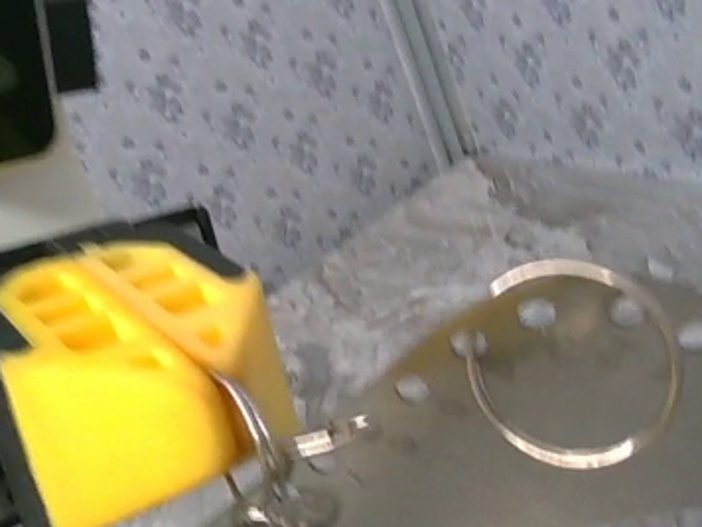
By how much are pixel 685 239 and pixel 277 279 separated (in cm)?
43.6

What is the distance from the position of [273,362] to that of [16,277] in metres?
0.057

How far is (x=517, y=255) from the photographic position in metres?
0.722

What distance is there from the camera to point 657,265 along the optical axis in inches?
25.04

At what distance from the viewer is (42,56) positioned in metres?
0.167

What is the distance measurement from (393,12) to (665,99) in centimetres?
32.4

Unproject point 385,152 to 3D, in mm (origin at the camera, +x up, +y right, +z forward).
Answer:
(132, 39, 948)

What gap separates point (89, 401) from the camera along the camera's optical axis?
116 mm

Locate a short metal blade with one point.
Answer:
(316, 441)

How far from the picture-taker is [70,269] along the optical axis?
0.494 ft

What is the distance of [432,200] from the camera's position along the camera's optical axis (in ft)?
2.881

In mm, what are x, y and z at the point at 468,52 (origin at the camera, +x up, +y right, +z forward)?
(234, 129, 894)

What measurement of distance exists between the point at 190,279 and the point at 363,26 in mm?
793

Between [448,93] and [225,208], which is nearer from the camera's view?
[225,208]

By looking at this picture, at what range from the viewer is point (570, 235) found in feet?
2.354

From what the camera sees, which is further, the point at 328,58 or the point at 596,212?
the point at 328,58

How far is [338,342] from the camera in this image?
710 mm

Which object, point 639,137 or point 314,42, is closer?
point 639,137
